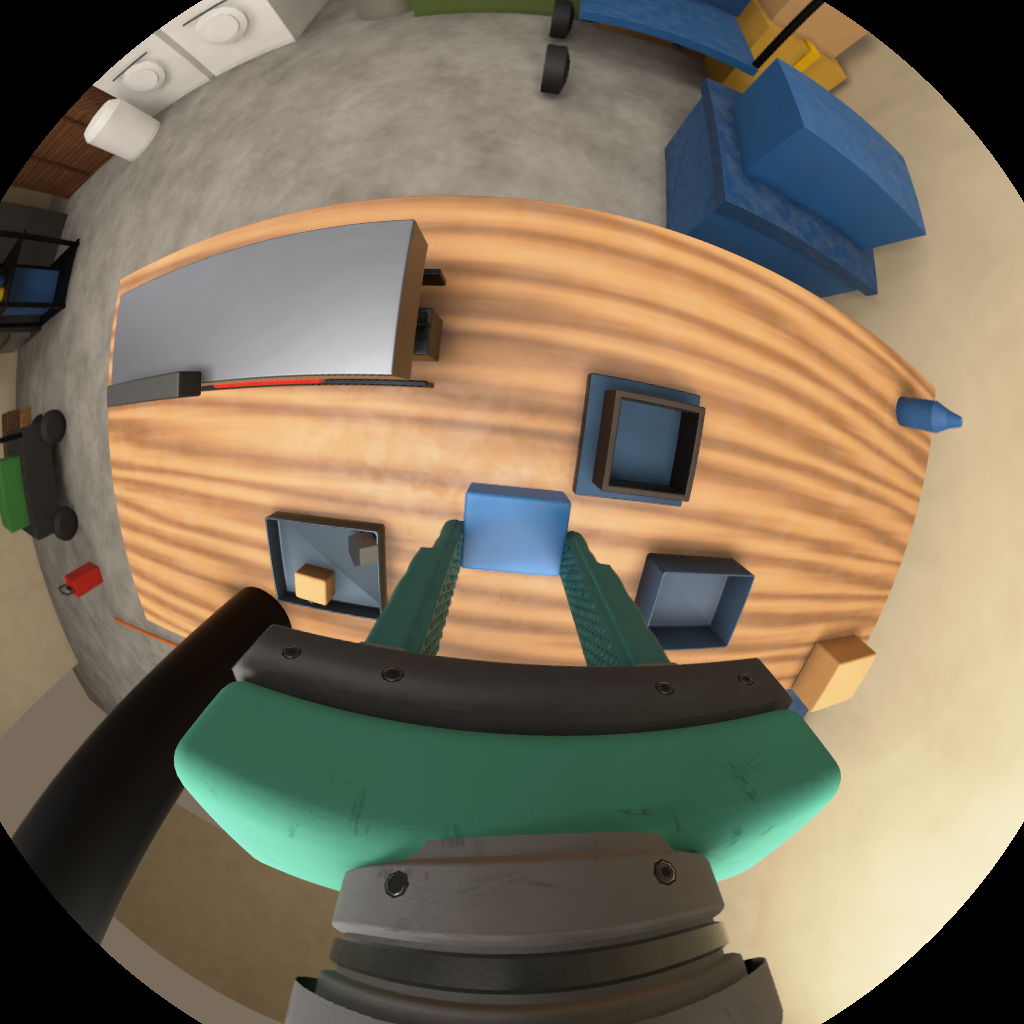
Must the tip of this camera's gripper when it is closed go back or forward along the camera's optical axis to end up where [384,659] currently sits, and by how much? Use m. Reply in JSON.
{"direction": "back", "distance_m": 0.138}

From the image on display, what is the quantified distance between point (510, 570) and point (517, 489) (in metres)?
0.04

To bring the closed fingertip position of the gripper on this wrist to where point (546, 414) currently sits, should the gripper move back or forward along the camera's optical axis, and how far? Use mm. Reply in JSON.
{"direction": "forward", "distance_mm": 194}

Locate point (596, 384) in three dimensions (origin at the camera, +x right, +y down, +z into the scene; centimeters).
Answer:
(9.3, -14.0, 37.2)

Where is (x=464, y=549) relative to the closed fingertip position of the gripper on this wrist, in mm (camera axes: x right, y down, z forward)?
(-26, 1, -15)

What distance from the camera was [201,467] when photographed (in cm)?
40.6

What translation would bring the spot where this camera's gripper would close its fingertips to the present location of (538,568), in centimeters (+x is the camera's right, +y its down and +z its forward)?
(1.4, 1.2, -1.1)

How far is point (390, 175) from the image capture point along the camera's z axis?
2.997 ft

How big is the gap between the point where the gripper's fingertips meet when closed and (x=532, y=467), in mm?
224

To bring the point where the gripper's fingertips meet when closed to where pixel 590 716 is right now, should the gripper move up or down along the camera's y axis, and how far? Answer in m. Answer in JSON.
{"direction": "down", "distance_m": 0.020}

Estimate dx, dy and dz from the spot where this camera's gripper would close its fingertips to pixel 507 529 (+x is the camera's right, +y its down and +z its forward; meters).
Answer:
(-0.003, -0.010, -0.017)

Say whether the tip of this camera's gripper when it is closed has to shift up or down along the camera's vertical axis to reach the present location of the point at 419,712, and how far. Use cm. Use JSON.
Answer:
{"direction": "down", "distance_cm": 1.7}

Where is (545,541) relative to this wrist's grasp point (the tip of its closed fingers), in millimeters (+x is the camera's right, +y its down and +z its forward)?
(18, -3, -15)

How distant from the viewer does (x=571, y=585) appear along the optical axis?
168 mm

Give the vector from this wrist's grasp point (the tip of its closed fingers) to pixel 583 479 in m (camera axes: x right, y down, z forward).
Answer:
(0.081, -0.056, 0.196)

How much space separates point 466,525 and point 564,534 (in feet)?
0.17

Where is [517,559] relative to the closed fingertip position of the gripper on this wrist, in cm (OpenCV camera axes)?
(0.3, 0.7, -1.2)

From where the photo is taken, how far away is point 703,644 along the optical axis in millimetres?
443

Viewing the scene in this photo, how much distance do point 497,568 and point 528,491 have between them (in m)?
0.05

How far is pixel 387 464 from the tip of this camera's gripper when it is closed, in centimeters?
26.7
